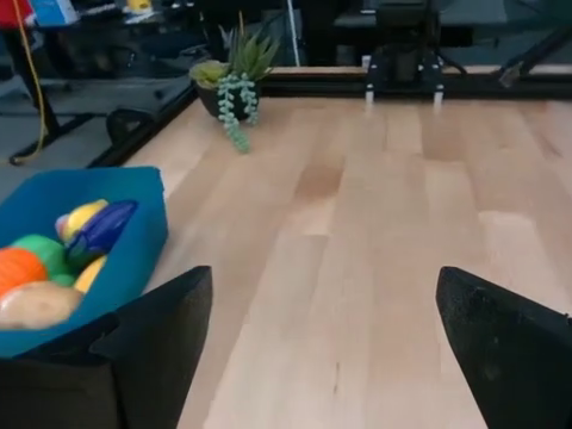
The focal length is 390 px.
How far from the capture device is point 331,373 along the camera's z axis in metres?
0.25

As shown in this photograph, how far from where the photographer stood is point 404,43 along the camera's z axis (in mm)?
589

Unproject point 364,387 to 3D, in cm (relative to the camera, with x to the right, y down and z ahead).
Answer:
(4.9, 10.9, 24.0)

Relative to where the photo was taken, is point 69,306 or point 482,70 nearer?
point 69,306

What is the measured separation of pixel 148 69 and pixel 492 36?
126.18 inches

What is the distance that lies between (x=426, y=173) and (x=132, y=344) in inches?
16.62

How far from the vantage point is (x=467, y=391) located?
0.23m

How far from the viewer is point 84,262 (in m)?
0.31

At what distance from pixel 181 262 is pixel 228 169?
0.17 m

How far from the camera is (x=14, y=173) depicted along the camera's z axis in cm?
237.9

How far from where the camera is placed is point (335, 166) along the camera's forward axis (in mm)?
466

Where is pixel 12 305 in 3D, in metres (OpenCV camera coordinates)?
(-0.166, 0.055, 0.233)

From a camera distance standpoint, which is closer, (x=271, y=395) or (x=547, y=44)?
(x=271, y=395)

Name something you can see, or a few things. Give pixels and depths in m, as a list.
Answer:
- potato [30,305]: 0.234 m
- eggplant [103,229]: 0.315 m

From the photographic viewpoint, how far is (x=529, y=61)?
55.7 centimetres

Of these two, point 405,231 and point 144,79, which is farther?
point 144,79

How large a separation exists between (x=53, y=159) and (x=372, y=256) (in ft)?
8.90

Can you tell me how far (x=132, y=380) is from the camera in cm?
6.5
